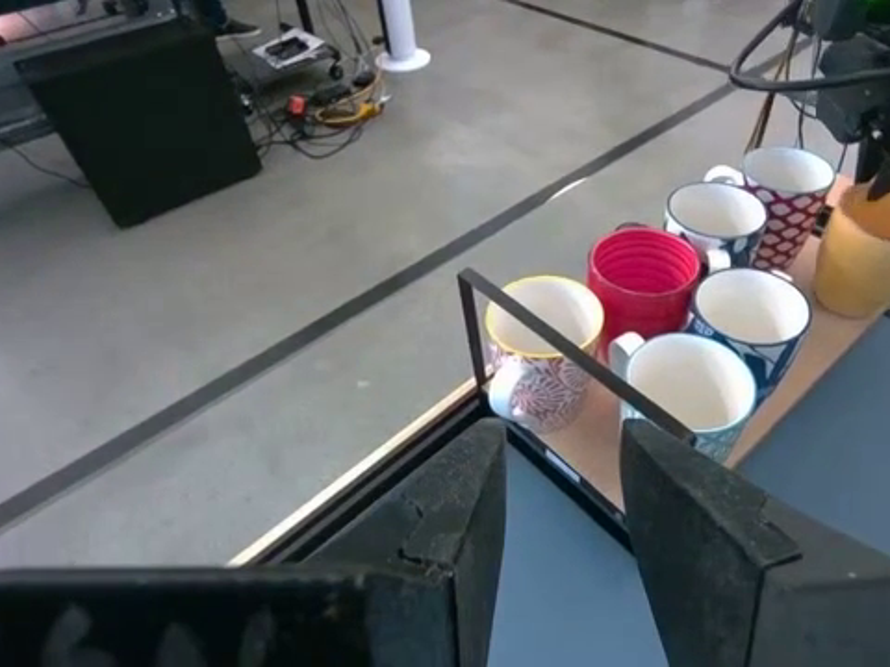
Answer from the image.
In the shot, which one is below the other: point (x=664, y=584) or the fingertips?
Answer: Point (x=664, y=584).
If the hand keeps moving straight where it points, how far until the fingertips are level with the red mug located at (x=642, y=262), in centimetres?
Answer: 39.6 cm.
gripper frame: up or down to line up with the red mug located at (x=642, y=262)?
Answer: Down.
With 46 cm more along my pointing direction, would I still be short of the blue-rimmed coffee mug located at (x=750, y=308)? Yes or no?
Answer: No.
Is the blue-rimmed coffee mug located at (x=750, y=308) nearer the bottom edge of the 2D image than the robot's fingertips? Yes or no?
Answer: No.
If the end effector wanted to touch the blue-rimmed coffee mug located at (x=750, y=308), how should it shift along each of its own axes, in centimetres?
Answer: Right 16.4 cm, down 7.3 cm, forward 32.4 cm.
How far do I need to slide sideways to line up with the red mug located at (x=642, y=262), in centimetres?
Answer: Right 9.9 cm.
